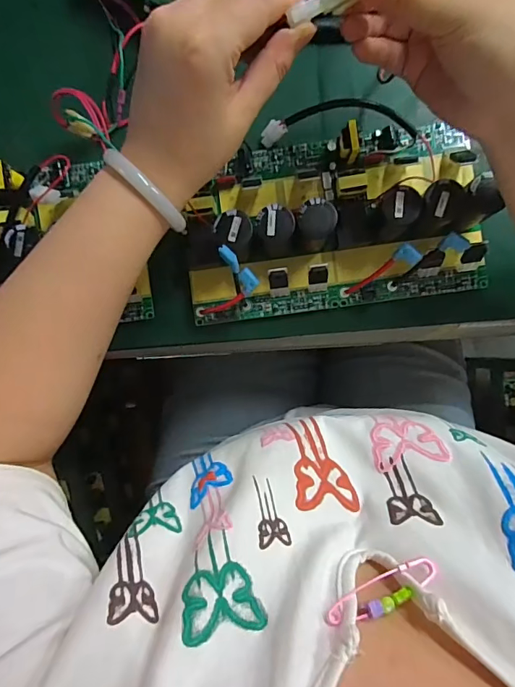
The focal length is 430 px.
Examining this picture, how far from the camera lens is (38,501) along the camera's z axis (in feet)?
0.780

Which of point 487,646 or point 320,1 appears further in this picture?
point 320,1

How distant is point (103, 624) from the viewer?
0.186m

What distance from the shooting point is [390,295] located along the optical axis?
0.361 metres

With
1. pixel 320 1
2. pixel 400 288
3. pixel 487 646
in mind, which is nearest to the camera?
pixel 487 646

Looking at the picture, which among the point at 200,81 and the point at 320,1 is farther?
the point at 320,1

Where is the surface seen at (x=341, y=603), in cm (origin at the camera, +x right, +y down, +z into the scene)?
(3.8, 12.0, 20.0)

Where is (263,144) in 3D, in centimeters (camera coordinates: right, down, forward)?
(0.5, -16.6, 36.4)

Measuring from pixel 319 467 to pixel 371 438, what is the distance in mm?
42

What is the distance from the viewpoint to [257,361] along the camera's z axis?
0.544 meters

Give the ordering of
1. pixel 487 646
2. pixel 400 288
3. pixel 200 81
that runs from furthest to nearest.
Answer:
pixel 400 288 → pixel 200 81 → pixel 487 646

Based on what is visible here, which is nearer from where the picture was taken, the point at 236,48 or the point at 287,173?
the point at 236,48

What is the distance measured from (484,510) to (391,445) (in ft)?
0.197

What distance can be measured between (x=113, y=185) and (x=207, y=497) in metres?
0.187

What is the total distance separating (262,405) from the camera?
543mm

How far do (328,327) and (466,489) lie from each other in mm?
175

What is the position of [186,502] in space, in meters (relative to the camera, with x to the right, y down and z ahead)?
(-0.042, 0.094, 0.258)

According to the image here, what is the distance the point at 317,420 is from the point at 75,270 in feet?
0.584

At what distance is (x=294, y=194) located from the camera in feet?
1.193

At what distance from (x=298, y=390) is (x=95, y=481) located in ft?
1.566

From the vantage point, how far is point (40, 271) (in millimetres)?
242

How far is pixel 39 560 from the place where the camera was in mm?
211

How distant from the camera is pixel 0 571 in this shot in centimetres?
20.0
